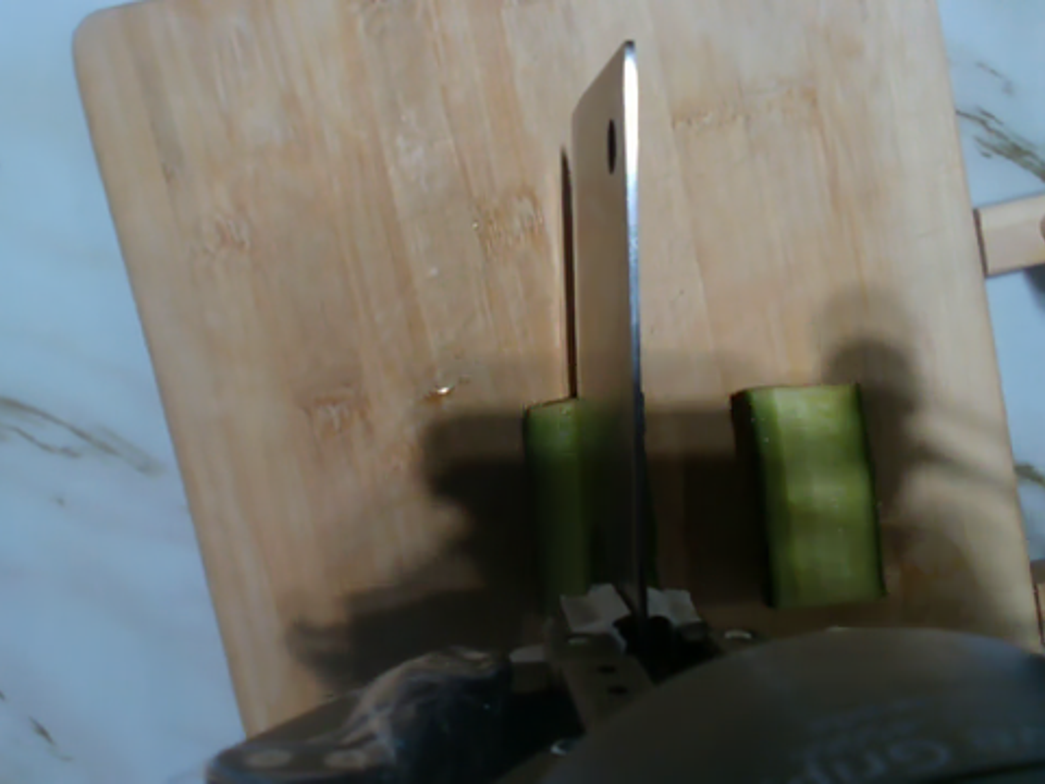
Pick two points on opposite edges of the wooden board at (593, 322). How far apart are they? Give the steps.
True size ≈ 23.3 cm
Edges: (158, 370), (981, 280)
Size in pixels = sqrt((981 - 158)^2 + (370 - 280)^2) = 828 px
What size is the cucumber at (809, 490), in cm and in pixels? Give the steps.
True size ≈ 5.9 cm
Edges: (794, 389), (827, 605)
Size in pixels = sqrt((827 - 794)^2 + (605 - 389)^2) = 219 px
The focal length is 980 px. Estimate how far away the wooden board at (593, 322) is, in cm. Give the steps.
Depth = focal length * true size / size in pixels = 980 * 23.3 / 828 = 27.6 cm
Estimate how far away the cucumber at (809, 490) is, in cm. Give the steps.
Depth = focal length * true size / size in pixels = 980 * 5.9 / 219 = 26.4 cm
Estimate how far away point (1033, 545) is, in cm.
30.8
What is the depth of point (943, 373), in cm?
28.2
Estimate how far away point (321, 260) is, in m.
0.276
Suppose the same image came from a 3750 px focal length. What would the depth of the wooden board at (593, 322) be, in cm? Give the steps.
Depth = focal length * true size / size in pixels = 3750 * 23.3 / 828 = 105.5 cm
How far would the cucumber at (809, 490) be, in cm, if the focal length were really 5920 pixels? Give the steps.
Depth = focal length * true size / size in pixels = 5920 * 5.9 / 219 = 159.5 cm
